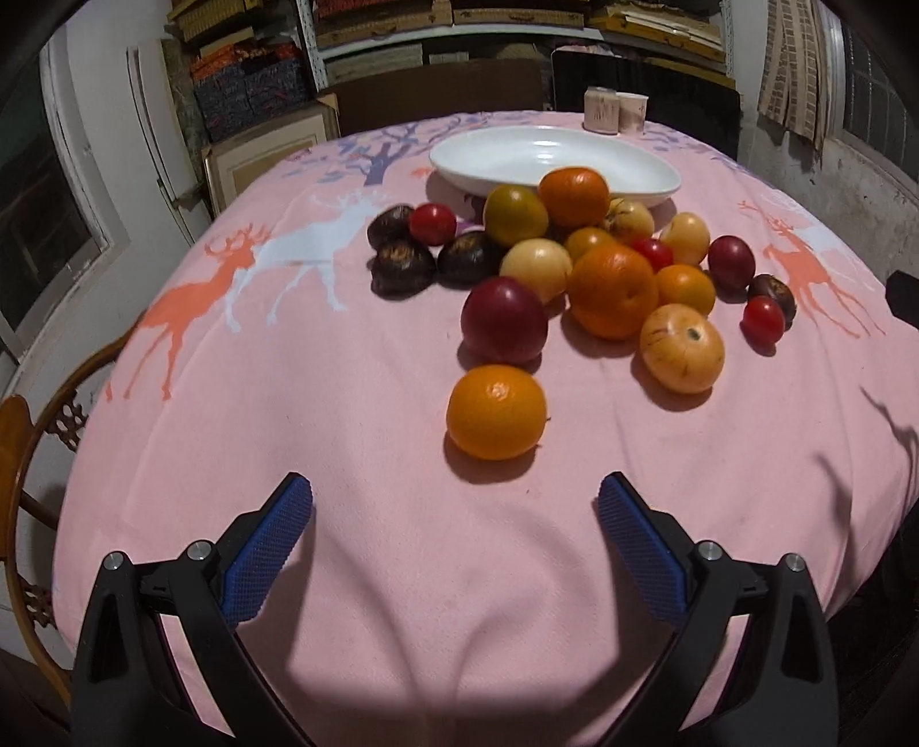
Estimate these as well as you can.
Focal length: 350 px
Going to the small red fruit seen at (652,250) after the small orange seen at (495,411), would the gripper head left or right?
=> right
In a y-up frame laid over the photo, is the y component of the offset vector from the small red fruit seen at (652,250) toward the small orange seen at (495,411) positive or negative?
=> negative
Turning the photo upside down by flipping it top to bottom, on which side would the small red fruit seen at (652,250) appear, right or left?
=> right
